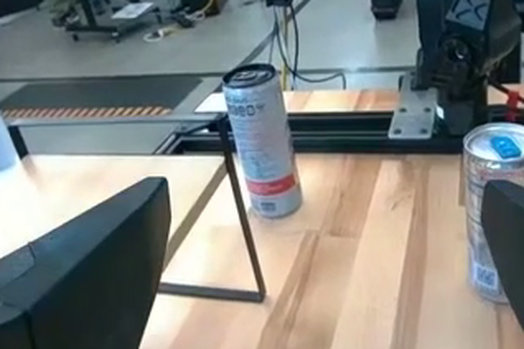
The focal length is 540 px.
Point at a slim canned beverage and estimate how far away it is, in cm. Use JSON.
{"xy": [501, 144], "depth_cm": 37.3}
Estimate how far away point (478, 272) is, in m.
0.414
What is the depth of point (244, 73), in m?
0.523
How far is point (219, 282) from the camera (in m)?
0.495
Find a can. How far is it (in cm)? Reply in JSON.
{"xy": [257, 112], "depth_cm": 50.9}
